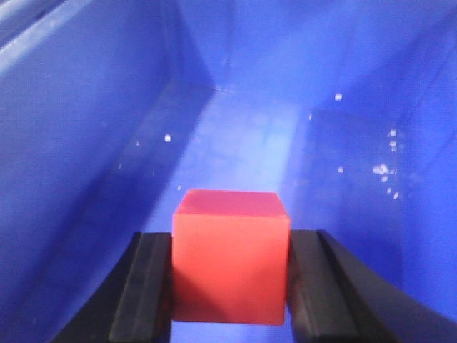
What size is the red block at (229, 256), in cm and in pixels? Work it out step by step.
Real span ≈ 4.4 cm
Opposite edges: (227, 322), (232, 192)
Apparent span = √((232 − 227)² + (322 − 192)²) = 130 px
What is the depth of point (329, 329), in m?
0.073
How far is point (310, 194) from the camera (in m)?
0.372
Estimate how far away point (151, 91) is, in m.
0.439
